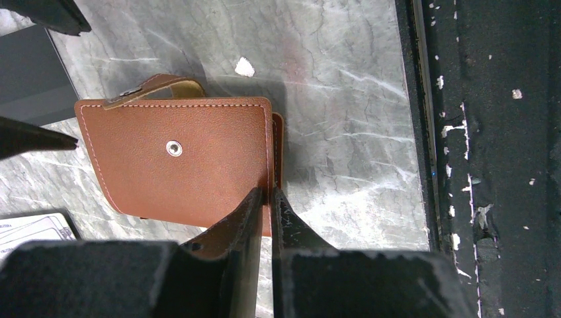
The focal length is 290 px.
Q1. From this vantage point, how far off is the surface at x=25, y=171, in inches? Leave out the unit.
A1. 8.4

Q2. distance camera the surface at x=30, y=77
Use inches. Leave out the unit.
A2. 6.8

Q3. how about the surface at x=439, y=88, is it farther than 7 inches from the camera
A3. no

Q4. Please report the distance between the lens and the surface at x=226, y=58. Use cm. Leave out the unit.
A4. 14.3

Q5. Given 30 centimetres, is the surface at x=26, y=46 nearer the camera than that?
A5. yes

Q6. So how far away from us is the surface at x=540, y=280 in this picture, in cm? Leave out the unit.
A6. 14.3

